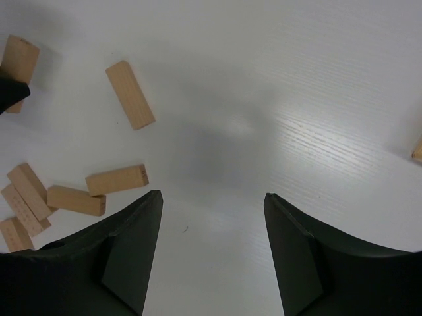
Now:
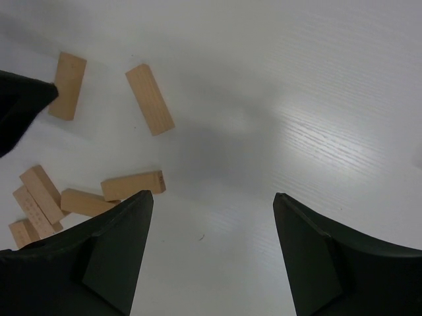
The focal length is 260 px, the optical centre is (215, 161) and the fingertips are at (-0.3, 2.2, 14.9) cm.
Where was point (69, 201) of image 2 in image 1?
[56, 197]
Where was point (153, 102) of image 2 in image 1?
[133, 97]
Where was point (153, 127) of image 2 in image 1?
[133, 121]
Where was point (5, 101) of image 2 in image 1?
out of view
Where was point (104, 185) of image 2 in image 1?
[89, 180]
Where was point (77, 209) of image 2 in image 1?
[64, 205]
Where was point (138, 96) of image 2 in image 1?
[118, 92]
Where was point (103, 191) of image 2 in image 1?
[88, 187]
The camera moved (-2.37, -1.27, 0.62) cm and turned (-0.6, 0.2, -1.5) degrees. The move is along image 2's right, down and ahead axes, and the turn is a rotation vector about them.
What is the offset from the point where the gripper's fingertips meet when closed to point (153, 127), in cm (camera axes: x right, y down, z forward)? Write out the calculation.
Same point in image 1: (133, 121)
Lens distortion: small
Corrected for the turn = (133, 121) rotated by (0.6, -0.2, 1.5) degrees = (133, 116)
Disparity in x = 133 - 153 = -20 px
Pixels from centre = 133 - 215 = -82 px
Depth = (focal length * move right - pixels from centre * move ahead) / disparity = (260 * (-2.37) - (-82) * 0.62) / (-20) = (-616.2 - (-50.84)) / (-20) = -565.36 / (-20) = 28.3 cm
Right of the camera = (x - centre x) * depth / focal length = (153 - 215) * 28.3 / 260 = -6.7 cm
Down from the camera = (y - centre y) * depth / focal length = (127 - 161) * 28.3 / 260 = -3.7 cm
Offset = (right, down, depth) - fingertips = (-6.7, -3.7, 28.3) - (-0.3, 2.2, 14.9) = (-6.4, -5.9, 13.4) cm
Between the fingers? no
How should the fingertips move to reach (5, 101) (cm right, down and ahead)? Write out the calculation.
Same point in image 1: out of view, so can't triangulate
Depth by eye ≈ 18.6 cm
Right of the camera ≈ -15.2 cm
Down from the camera ≈ -4.4 cm
Offset = (right, down, depth) - fingertips = (-15.2, -4.4, 18.6) - (-0.3, 2.2, 14.9) = (-14.9, -6.6, 3.7) cm
Between the fingers? no
